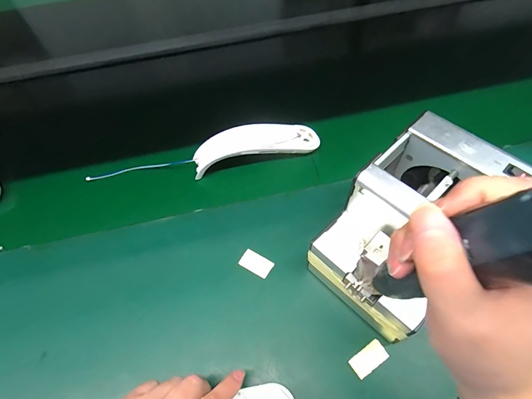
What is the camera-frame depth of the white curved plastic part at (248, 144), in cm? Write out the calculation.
Edge pixels: (193, 160), (314, 131)
Real size across the line of sight ~ 19.4 cm
Size in the image = sqrt((314 - 193)**2 + (160 - 131)**2) = 124 px
Focal length ~ 320 px
Distance from the camera = focal length * real size / size in the image = 320 * 19.4 / 124 = 50.1 cm
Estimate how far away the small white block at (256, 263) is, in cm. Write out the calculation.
Edge pixels: (242, 256), (269, 272)
Real size across the line of sight ~ 4.1 cm
Size in the image = sqrt((269 - 242)**2 + (272 - 256)**2) = 31 px
Distance from the camera = focal length * real size / size in the image = 320 * 4.1 / 31 = 42.3 cm
